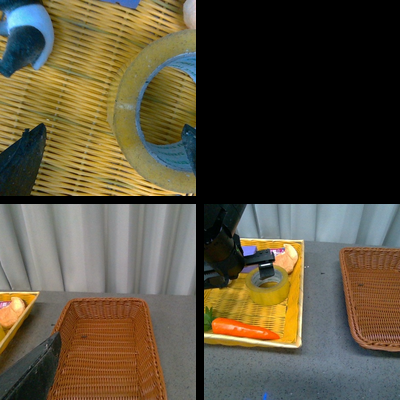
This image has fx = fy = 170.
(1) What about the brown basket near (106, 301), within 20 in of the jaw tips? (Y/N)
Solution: Y.
